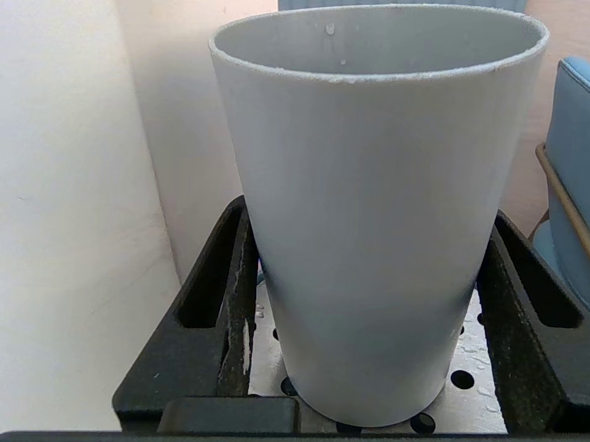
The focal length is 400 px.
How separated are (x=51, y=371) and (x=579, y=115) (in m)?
0.775

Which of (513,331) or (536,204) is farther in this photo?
(536,204)

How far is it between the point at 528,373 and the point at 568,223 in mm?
756

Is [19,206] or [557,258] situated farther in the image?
[557,258]

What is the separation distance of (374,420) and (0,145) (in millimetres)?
134

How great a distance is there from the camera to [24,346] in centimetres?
13.9

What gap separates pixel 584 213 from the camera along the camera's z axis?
2.041 feet

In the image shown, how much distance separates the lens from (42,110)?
4.14 inches

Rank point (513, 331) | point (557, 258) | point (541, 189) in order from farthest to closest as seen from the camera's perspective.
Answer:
point (541, 189) → point (557, 258) → point (513, 331)

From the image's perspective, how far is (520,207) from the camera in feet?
3.628

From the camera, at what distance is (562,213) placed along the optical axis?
2.386 ft

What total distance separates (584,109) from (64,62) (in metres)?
0.744

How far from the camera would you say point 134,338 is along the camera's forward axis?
15.2 centimetres

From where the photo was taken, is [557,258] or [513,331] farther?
[557,258]

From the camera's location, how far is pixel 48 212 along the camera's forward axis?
118 mm

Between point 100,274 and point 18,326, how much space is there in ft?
0.100

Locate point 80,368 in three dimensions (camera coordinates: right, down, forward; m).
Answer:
(-0.076, 0.053, 0.149)

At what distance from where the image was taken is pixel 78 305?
0.446 ft

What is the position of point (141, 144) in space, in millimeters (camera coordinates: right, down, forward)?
(-45, -22, 122)

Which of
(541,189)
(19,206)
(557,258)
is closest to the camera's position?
(19,206)

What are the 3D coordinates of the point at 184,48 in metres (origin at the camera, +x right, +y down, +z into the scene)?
(-0.033, -0.052, 0.124)

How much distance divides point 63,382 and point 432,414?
0.133m

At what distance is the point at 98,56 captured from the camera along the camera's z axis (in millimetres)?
107
